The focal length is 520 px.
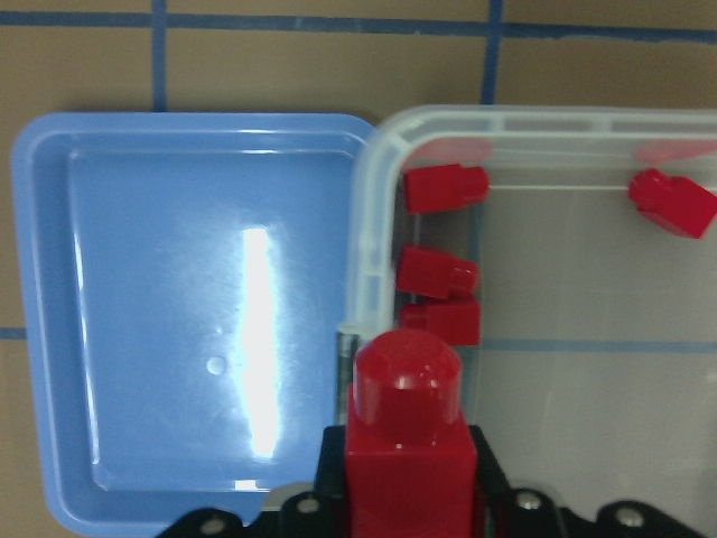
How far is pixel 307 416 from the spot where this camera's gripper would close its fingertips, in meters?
0.28

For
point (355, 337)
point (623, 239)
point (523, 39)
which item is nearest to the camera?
point (355, 337)

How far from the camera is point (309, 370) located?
1.361ft

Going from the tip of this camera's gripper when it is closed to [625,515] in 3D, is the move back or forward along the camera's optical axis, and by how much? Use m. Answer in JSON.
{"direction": "back", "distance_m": 0.055}

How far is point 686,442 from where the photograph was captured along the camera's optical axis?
1.414ft

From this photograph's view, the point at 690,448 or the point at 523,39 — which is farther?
the point at 690,448

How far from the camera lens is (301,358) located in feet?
1.35

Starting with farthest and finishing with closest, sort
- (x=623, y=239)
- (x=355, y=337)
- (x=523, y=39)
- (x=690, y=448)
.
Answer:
(x=690, y=448) > (x=623, y=239) > (x=523, y=39) > (x=355, y=337)

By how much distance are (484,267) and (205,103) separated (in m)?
0.24

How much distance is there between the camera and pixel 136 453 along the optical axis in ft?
1.41

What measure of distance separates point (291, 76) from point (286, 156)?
56 mm

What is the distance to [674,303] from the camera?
0.41 m

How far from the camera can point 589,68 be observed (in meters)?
0.37

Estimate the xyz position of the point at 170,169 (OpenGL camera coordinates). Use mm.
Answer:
(-141, 75, -383)

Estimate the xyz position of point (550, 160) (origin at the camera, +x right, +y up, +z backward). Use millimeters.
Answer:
(139, 81, -381)

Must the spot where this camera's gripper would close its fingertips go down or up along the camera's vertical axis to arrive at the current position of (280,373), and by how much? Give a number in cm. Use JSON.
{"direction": "down", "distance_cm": 2.5}

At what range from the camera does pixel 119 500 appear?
42.9 centimetres

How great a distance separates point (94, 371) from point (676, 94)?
0.49 m

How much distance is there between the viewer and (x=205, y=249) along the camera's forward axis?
1.297 feet

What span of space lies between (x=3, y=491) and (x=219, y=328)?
0.787ft

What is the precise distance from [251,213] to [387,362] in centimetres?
28.7

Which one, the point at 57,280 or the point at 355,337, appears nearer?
the point at 355,337

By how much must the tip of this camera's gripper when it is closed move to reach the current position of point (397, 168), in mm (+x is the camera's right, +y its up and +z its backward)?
(3, 102, -64)

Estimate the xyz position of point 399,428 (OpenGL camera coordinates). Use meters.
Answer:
(0.009, -0.037, -0.122)

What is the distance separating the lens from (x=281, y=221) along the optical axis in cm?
39.1

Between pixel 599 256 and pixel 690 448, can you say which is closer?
pixel 599 256

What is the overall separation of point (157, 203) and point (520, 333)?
0.30 m
